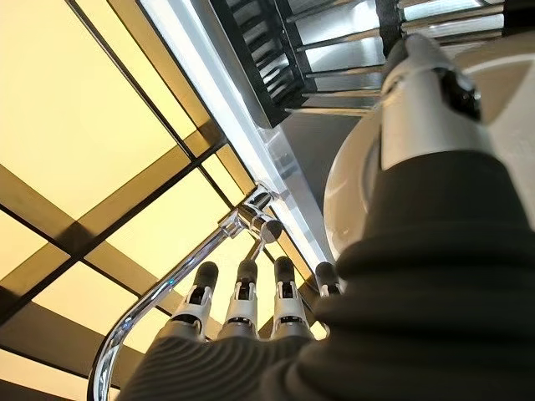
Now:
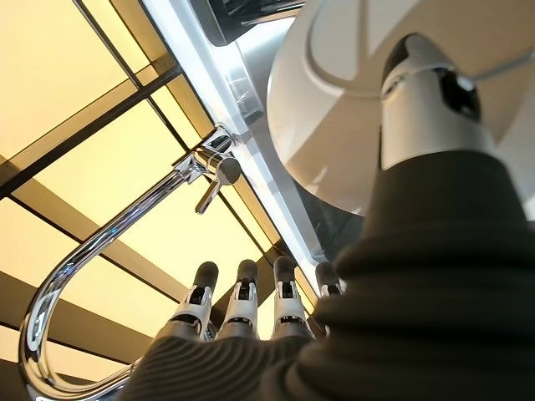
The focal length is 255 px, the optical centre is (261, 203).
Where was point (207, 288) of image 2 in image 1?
on the gripper
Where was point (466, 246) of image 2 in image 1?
on the gripper
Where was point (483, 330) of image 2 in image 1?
on the gripper
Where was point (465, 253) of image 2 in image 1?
on the gripper
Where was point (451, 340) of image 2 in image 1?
on the gripper
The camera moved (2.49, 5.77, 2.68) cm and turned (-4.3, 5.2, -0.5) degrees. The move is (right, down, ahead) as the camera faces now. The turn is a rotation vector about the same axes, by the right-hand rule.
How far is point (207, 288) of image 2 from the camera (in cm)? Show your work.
Same point in image 1: it moves with the camera, so can't triangulate
Depth ≈ 11.0 cm
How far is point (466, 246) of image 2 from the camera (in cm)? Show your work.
Same point in image 1: it moves with the camera, so can't triangulate
Depth ≈ 4.2 cm
